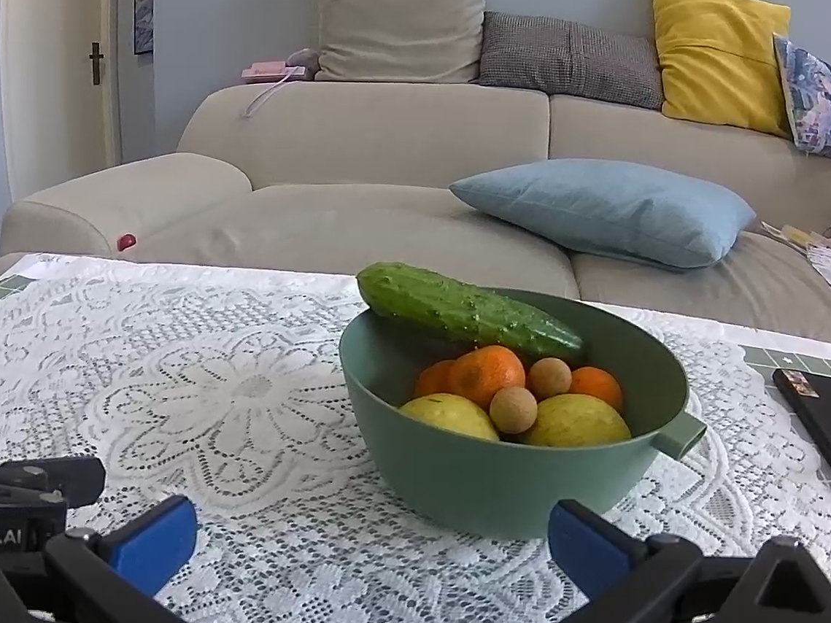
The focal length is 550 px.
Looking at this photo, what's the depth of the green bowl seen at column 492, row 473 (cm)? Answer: Close to 22.3 cm.
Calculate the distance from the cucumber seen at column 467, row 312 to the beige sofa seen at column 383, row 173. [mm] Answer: It comes to 1058 mm.
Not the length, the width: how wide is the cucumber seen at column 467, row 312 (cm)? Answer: 3.6 cm
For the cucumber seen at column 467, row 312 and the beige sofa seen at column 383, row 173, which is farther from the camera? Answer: The beige sofa is deeper.
